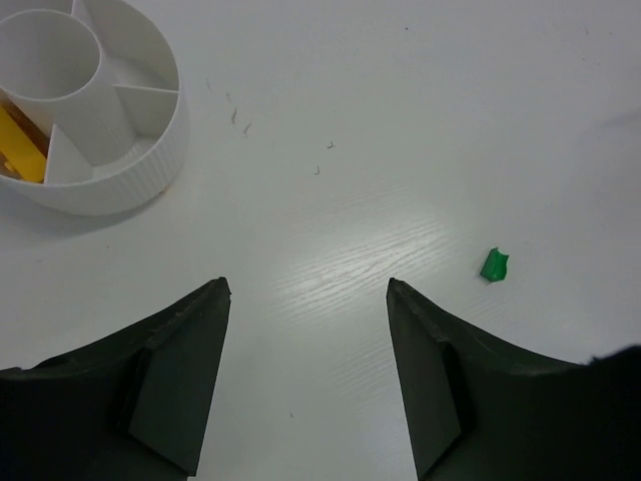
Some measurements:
**Does the right side of the frame lie nearer to the white divided dish at [125, 134] than the left side does? Return JSON.**
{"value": "no"}

**Would lifting the small green lego at [495, 268] straight up in the picture leave it on the left side of the image? Return JSON.**
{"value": "no"}

